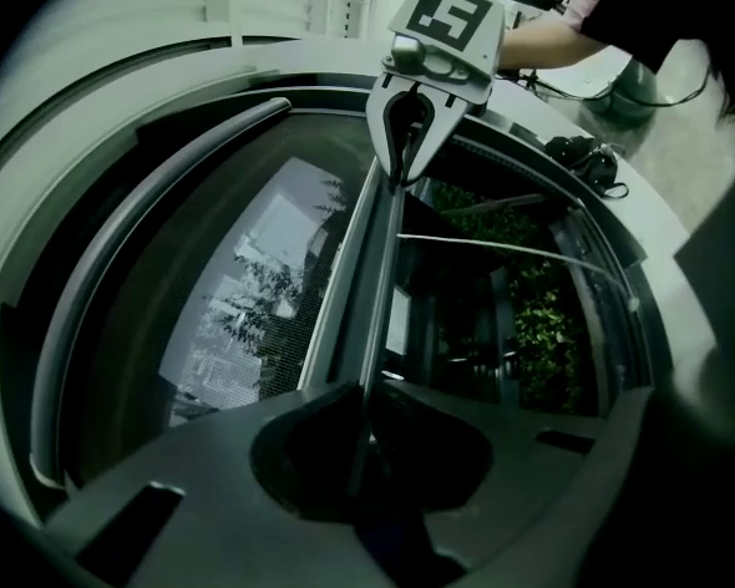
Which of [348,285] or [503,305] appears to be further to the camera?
[503,305]

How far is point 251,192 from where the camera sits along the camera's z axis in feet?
0.534

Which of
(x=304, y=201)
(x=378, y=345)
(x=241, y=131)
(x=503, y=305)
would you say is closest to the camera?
(x=378, y=345)

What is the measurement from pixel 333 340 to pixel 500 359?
1.921ft

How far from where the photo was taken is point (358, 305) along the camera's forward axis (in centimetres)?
12.2

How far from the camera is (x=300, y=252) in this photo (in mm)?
148

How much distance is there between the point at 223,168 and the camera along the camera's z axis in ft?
0.562

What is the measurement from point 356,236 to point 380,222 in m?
0.026

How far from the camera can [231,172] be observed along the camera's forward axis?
17.1cm

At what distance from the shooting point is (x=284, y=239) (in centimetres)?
15.0

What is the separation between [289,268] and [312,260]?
1.9cm

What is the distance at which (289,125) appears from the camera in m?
0.243

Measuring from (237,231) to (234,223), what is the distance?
0.42 inches

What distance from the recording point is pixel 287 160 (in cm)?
19.2

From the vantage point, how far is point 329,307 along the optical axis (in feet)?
0.386

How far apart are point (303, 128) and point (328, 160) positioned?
0.123m

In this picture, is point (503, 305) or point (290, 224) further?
point (503, 305)

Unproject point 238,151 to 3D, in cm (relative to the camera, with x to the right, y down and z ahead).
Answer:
(-18.1, -20.0, 19.1)

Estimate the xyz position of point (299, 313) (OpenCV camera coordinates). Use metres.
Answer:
(-0.049, 0.014, 0.132)

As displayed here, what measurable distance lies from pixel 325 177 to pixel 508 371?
0.635 m

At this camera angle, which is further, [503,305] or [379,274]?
[503,305]

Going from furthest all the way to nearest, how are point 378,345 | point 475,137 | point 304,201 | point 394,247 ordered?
point 475,137 → point 304,201 → point 394,247 → point 378,345

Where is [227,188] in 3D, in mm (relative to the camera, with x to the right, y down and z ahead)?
(-154, -115, 160)
